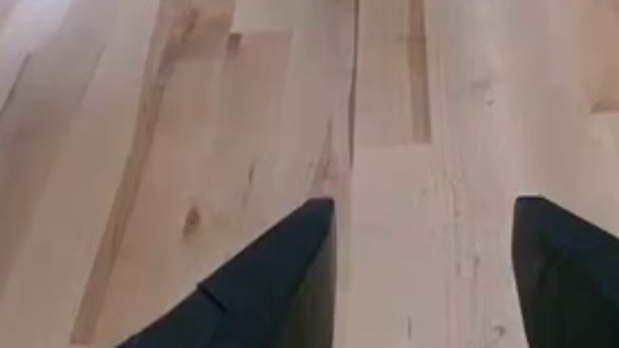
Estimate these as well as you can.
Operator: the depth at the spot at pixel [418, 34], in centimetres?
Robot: Approximately 45.7 centimetres.
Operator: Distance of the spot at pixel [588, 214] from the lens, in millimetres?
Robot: Estimated at 349 millimetres.
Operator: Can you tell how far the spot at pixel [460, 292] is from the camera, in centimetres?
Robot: Estimated at 33.6 centimetres.
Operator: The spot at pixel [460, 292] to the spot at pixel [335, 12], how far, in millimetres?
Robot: Close to 228 millimetres.
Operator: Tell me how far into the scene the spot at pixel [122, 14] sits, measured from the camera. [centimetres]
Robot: Around 52.8 centimetres.
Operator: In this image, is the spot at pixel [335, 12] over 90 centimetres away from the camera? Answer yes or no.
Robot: No.
